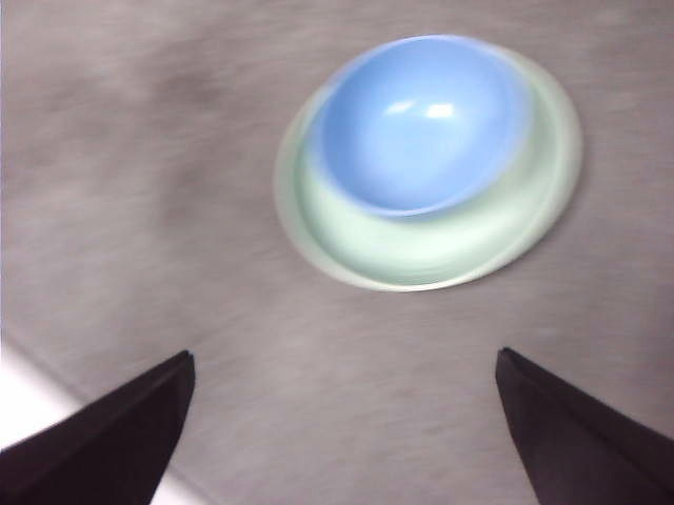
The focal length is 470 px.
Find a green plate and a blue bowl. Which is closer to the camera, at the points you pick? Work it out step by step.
Green plate: at (421, 258), depth ~ 32.9 cm
Blue bowl: at (421, 120), depth ~ 37.2 cm
Compare the depths: 32.9 < 37.2
Closer: green plate
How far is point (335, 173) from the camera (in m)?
0.334
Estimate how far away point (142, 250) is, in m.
0.393
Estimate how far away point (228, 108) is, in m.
0.428
